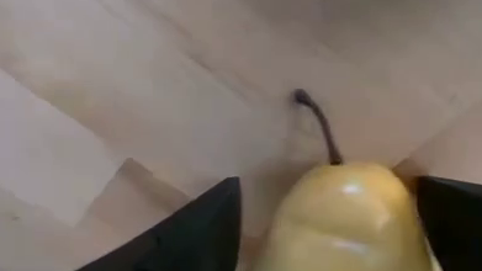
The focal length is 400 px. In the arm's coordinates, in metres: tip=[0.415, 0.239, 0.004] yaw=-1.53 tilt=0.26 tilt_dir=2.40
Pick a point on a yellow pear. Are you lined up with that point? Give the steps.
Yellow pear: pixel (347, 259)
Spot straight below the gripper: (337, 192)
Offset right in the image ≈ 0.005 m
Offset up in the image ≈ 0.001 m
Image right, in the arm's axes = (cos(yaw), sin(yaw)) = (cos(-1.53), sin(-1.53)) = (0.041, -0.999)
Image up, in the arm's axes = (-sin(yaw), cos(yaw)) = (0.999, 0.041)
Move = offset right * image right + offset up * image up = 0.005 * (0.041, -0.999) + 0.001 * (0.999, 0.041) = (0.001, -0.005) m
Target = tip + move = (0.415, 0.239) + (0.001, -0.005) = (0.416, 0.234) m
Distance to move = sqrt(0.001^2 + (-0.005)^2) = 0.005 m
Lined up (within 0.02 m)? 0.005 < 0.02, so yes
